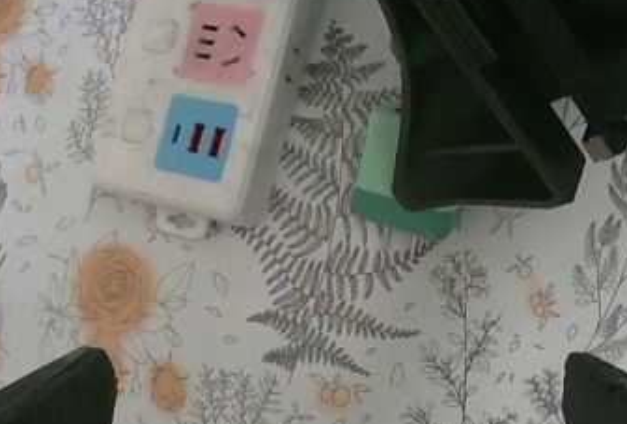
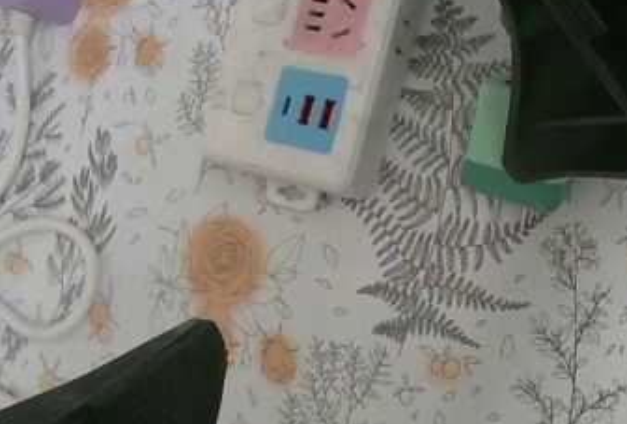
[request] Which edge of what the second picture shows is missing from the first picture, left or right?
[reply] left
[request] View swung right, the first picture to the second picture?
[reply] no
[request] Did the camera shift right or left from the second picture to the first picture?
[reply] right
